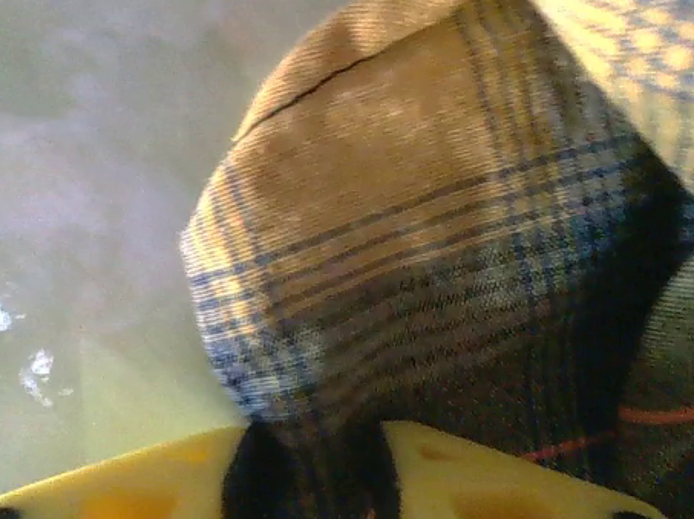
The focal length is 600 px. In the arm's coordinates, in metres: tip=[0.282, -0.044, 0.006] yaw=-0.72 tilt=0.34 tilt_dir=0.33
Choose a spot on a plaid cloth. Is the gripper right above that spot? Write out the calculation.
Plaid cloth: pixel (495, 218)
Where the gripper would land: (313, 414)
Offset right in the picture ≈ 0.022 m
Offset up in the picture ≈ 0.034 m
Picture right, in the arm's axes = (cos(yaw), sin(yaw)) = (cos(-0.72), sin(-0.72)) = (0.752, -0.659)
Picture up, in the arm's axes = (-sin(yaw), cos(yaw)) = (0.659, 0.752)
Move = offset right · picture right + offset up · picture up = 0.022 · (0.752, -0.659) + 0.034 · (0.659, 0.752) = (0.039, 0.011) m
New position = tip + move = (0.282, -0.044) + (0.039, 0.011) = (0.321, -0.033) m
Distance to move = √(0.039² + 0.011²) = 0.041 m
Lined up (within 0.02 m)? 0.041 ≥ 0.02, so no
